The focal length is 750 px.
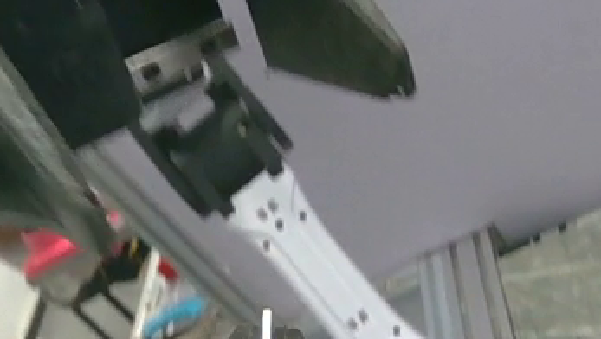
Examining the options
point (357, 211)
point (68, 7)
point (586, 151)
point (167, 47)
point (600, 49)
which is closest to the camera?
point (68, 7)

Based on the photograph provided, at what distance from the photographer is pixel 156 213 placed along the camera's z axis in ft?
2.647

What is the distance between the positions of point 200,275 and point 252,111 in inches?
13.74

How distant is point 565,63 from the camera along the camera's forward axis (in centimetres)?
72.9

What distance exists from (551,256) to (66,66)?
0.659 metres

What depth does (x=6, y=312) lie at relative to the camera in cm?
302.2

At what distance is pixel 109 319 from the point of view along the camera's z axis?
1.930 metres

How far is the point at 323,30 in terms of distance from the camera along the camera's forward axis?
0.195 metres

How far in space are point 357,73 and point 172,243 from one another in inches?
26.18

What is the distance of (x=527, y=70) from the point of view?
73.3 cm

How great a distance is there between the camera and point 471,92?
2.463 ft

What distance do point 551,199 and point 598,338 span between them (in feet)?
0.623

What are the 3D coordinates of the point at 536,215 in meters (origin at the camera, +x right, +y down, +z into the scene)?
(0.260, 0.052, 0.830)

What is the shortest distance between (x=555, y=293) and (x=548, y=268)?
34 millimetres

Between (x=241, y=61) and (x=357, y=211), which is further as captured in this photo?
(x=357, y=211)

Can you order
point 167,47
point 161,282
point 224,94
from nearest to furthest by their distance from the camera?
point 167,47 < point 224,94 < point 161,282

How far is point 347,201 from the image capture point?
2.735ft

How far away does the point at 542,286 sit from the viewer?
0.749 metres

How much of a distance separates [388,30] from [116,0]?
0.087m

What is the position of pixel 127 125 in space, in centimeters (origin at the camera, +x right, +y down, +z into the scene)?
(-5.1, -1.3, 22.2)

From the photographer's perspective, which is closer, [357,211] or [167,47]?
[167,47]

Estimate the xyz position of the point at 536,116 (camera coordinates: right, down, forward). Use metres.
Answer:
(0.236, -0.052, 0.762)
